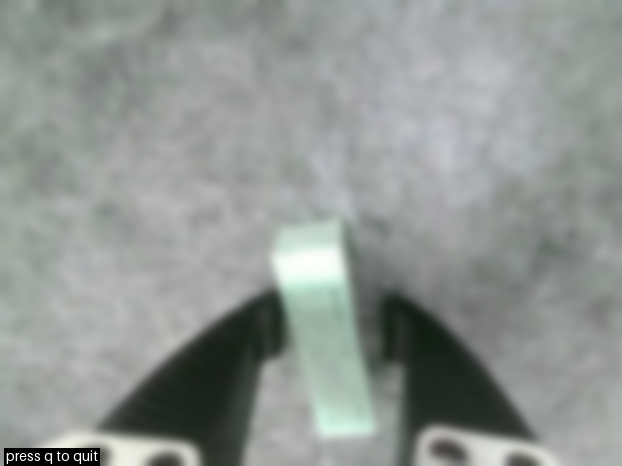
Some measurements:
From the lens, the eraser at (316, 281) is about twelve centimetres away.
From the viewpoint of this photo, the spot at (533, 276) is thirteen centimetres away.
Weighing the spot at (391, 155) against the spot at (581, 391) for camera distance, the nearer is the spot at (391, 155).
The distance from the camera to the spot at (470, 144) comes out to eleven centimetres.
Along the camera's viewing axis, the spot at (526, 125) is eleven centimetres out.
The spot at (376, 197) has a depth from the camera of twelve centimetres.
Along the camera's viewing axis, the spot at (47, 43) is eleven centimetres out.
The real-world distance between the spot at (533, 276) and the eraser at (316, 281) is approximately seven centimetres.
